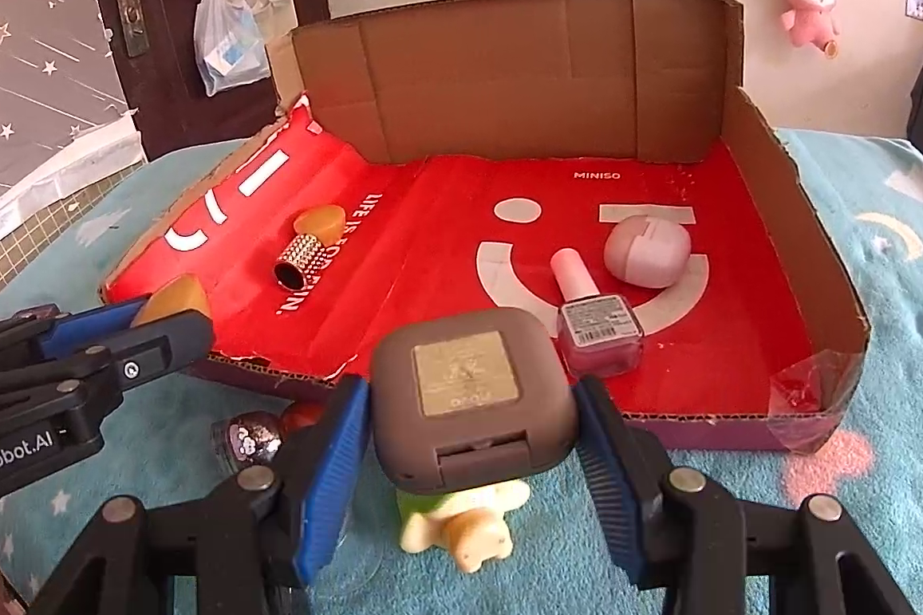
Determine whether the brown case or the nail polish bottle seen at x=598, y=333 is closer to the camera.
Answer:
the brown case
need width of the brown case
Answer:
4.7 centimetres
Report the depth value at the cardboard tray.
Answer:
34.2 centimetres
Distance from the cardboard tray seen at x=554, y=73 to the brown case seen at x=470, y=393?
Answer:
29.5 centimetres
